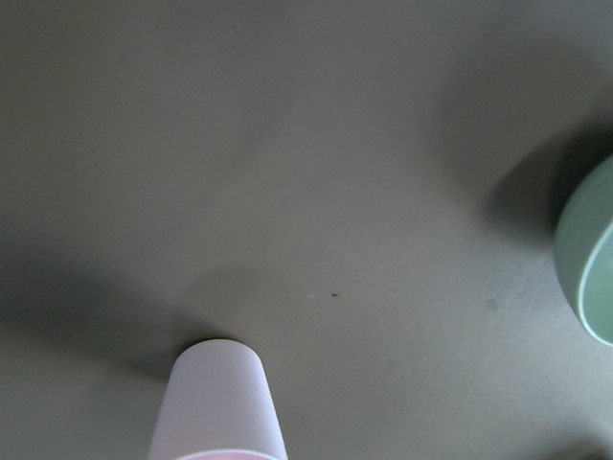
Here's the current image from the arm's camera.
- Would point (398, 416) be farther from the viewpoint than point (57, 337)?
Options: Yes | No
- Yes
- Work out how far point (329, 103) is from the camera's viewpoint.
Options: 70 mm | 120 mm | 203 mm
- 203 mm
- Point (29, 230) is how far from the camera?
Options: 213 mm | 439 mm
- 213 mm
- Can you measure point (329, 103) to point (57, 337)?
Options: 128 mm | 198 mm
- 198 mm
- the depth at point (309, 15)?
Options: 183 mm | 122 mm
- 183 mm
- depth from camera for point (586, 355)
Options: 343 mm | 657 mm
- 343 mm
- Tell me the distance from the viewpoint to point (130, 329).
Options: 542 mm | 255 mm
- 255 mm
